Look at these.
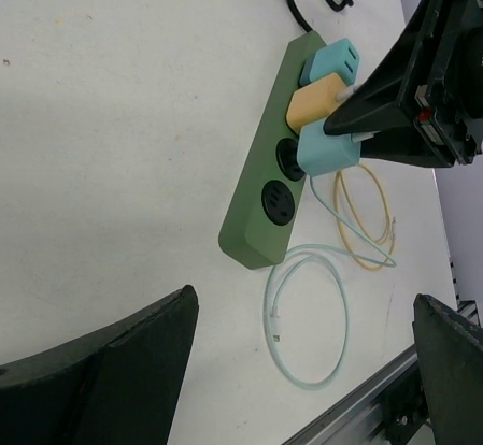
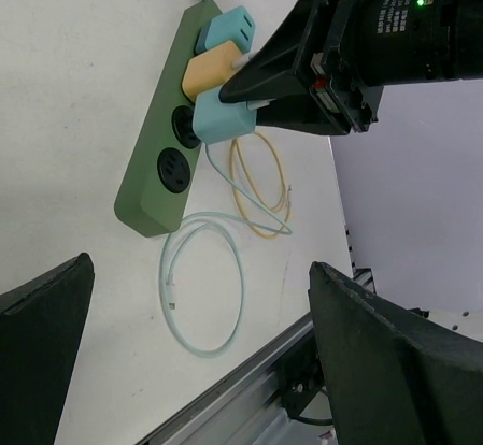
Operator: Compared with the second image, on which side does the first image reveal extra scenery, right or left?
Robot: left
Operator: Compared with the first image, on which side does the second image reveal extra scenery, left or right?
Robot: right
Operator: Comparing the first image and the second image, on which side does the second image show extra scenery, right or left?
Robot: right
